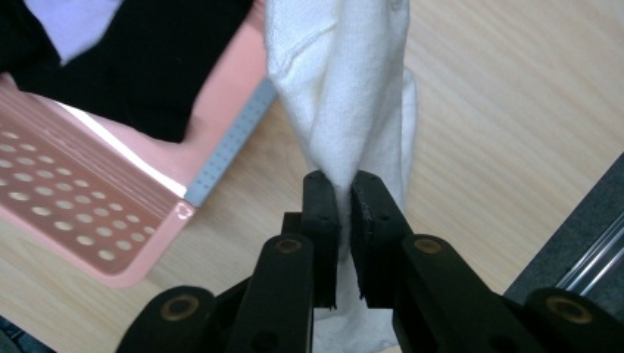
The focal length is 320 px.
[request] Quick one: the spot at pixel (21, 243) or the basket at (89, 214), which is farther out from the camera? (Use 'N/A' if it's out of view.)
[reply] spot at pixel (21, 243)
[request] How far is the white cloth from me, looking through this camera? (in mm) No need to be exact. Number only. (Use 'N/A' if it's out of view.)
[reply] 91
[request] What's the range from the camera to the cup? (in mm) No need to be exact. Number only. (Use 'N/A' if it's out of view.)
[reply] N/A
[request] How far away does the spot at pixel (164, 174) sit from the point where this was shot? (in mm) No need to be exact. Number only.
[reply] 250
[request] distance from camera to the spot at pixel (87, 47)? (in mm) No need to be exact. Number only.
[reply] 224
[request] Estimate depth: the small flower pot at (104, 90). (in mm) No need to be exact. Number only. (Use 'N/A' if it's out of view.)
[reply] N/A
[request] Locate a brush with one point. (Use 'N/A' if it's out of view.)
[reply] N/A
